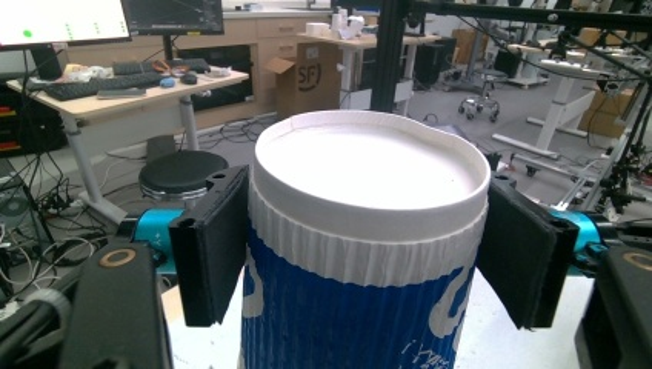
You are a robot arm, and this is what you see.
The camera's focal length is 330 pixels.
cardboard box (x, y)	x=308, y=79
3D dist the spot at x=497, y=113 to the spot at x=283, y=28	2.15 m
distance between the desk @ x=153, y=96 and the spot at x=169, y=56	0.60 m
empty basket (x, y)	Empty basket not found
